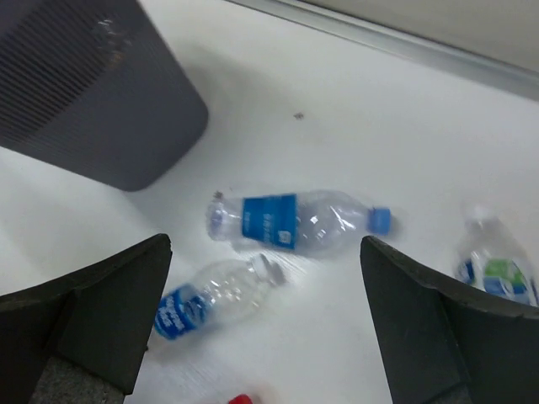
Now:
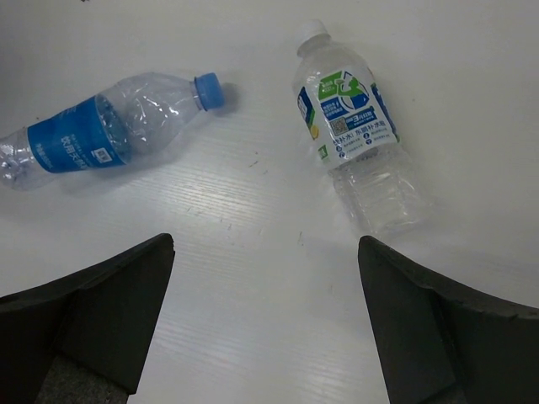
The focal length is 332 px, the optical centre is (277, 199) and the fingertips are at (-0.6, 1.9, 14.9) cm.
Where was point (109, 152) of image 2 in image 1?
[291, 237]
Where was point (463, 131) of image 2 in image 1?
out of view
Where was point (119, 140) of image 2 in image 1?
[301, 231]
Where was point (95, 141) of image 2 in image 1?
[285, 225]
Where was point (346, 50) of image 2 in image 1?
[515, 241]
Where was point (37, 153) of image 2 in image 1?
[243, 218]
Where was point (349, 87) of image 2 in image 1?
[512, 275]
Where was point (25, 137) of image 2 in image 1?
[240, 204]
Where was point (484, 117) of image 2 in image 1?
out of view
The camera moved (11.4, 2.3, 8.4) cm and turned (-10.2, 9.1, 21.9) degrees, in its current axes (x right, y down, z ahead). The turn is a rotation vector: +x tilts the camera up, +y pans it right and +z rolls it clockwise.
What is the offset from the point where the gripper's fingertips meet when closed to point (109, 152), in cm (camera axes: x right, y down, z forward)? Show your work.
Same point in image 1: (291, 237)
Lens distortion: small
With the camera's turn undone = (291, 237) rotated by (10.2, -9.1, -21.9) degrees = (241, 181)
Parallax in x = 241 − 109 = 132 px
Pixels from centre = 241 − 277 = -36 px
Depth = (focal length × move right − pixels from centre × move ahead) / parallax = (332 × 11.4 − (-36) × 8.4) / 132 = (3784.8 − (-302.4)) / 132 = 4087.2 / 132 = 31.0 cm
Right of the camera = (x − centre x) × depth / focal length = (109 − 277) × 31.0 / 332 = -15.7 cm
Down from the camera = (y − centre y) × depth / focal length = (152 − 199) × 31.0 / 332 = -4.4 cm
Offset = (right, down, depth) − fingertips = (-15.7, -4.4, 31.0) − (-0.6, 1.9, 14.9) = (-15.1, -6.3, 16.1) cm
Would closing now pinch that exact spot? no
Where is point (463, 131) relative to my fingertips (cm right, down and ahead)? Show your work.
Same point in image 1: out of view, so can't triangulate
Estimated depth ≈ 30.0 cm
Right of the camera ≈ 17.1 cm
Down from the camera ≈ -6.2 cm
Offset = (right, down, depth) − fingertips = (17.1, -6.2, 30.0) − (-0.6, 1.9, 14.9) = (17.7, -8.1, 15.1) cm
Would closing now pinch that exact spot? no
